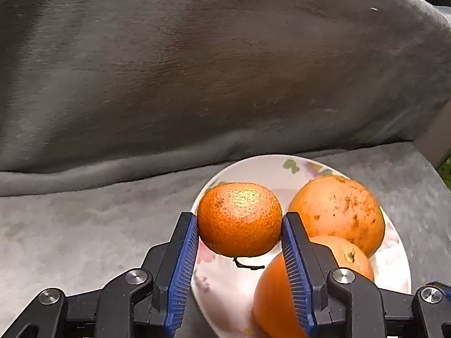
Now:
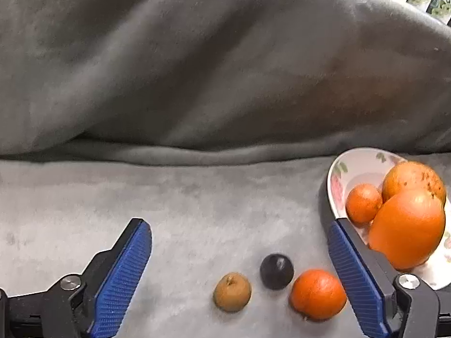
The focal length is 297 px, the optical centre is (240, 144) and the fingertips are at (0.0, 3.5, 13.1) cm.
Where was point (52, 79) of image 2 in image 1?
out of view
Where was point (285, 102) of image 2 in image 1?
[115, 105]
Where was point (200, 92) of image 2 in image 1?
[9, 103]
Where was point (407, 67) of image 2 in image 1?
[328, 35]
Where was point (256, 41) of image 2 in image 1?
[55, 22]
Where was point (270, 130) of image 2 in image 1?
[117, 141]
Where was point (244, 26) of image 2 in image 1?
[31, 4]
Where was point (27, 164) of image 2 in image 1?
out of view
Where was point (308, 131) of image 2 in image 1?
[178, 135]
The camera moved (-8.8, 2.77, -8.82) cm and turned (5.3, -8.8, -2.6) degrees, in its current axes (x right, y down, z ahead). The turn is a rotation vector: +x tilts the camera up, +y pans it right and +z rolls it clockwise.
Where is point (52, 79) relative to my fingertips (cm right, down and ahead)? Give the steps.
In image 1: out of view, so can't triangulate
Depth ≈ 18.8 cm
Right of the camera ≈ -14.2 cm
Down from the camera ≈ -4.9 cm
From the fingertips = (right, down, depth) - fingertips = (-14.2, -4.9, 18.8) - (0.0, 3.5, 13.1) = (-14.2, -8.4, 5.7) cm
Is that point where the fingertips would close? no
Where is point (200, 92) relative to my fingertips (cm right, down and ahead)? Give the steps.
In image 1: (9, 103)
Lens distortion: too large to triangulate
Depth ≈ 25.4 cm
Right of the camera = (x - centre x) * depth / focal length = (200 - 240) * 25.4 / 297 = -3.4 cm
Down from the camera = (y - centre y) * depth / focal length = (92 - 144) * 25.4 / 297 = -4.4 cm
From the fingertips = (right, down, depth) - fingertips = (-3.4, -4.4, 25.4) - (0.0, 3.5, 13.1) = (-3.4, -7.9, 12.3) cm
Is that point where the fingertips would close? no
